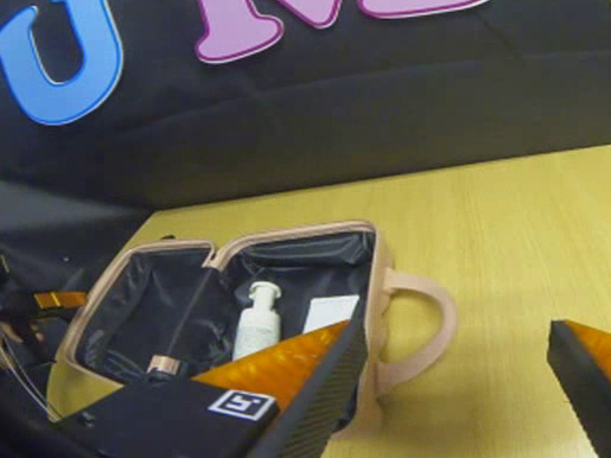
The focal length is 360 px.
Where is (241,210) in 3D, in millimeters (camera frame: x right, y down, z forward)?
(-121, -35, 646)

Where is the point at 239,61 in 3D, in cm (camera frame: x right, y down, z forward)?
(-11.4, -24.6, 43.1)

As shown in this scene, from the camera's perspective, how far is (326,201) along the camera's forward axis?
571 mm

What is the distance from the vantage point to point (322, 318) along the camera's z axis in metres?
0.37

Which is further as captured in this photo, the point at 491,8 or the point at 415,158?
the point at 415,158

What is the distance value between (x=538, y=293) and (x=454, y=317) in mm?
88

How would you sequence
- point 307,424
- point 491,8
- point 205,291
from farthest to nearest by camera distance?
point 205,291
point 491,8
point 307,424

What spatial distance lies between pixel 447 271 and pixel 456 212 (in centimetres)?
10.9

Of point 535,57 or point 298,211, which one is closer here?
point 535,57

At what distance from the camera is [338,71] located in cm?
41.7

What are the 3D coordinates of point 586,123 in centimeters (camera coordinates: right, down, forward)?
(38.8, -17.6, 37.6)

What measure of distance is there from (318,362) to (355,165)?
0.47 m

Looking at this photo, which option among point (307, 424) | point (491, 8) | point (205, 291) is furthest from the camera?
point (205, 291)

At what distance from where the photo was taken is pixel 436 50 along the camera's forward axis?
35.9cm

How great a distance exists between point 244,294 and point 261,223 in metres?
0.17

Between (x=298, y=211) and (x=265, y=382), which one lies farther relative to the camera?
(x=298, y=211)

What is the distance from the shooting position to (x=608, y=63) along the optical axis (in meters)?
0.29

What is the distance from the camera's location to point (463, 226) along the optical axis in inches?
16.08

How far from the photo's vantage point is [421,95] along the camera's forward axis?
419 mm

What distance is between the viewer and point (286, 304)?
416 millimetres

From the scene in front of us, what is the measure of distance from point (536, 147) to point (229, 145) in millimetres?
485

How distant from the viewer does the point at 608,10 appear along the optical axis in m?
0.23

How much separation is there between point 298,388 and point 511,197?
0.42m
